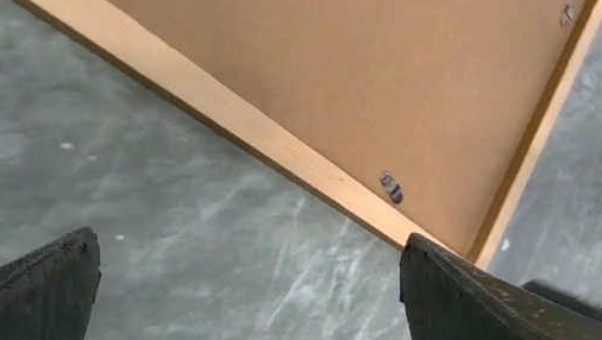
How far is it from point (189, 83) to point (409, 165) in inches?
5.94

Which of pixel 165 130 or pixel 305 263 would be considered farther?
pixel 305 263

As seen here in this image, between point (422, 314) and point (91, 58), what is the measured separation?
145mm

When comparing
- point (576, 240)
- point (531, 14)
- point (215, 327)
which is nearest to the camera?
point (215, 327)

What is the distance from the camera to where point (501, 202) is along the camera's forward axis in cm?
35.1

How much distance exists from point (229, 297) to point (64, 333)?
13.4 cm

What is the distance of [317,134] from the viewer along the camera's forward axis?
25.6 cm

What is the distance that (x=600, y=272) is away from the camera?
1.673 feet

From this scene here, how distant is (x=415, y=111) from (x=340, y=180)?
74 millimetres

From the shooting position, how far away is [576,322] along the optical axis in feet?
0.281

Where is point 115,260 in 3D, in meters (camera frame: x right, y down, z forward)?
(-0.078, 0.038, 0.210)

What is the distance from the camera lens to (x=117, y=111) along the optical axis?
0.196 meters

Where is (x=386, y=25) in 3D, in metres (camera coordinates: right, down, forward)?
(0.044, -0.075, 0.271)

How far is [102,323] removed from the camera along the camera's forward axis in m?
0.212

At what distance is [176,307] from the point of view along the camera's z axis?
23.2 centimetres

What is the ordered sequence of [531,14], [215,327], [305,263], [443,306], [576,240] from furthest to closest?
[576,240]
[531,14]
[305,263]
[215,327]
[443,306]

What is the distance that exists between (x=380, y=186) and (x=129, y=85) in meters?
0.150

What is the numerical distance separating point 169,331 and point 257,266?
5.2 cm

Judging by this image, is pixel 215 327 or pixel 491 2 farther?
pixel 491 2

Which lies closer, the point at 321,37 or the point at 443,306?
the point at 443,306

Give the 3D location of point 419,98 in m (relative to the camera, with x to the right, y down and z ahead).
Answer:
(0.067, -0.041, 0.299)

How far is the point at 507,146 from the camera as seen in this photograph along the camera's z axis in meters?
0.358

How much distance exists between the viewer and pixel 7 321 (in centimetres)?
9.2
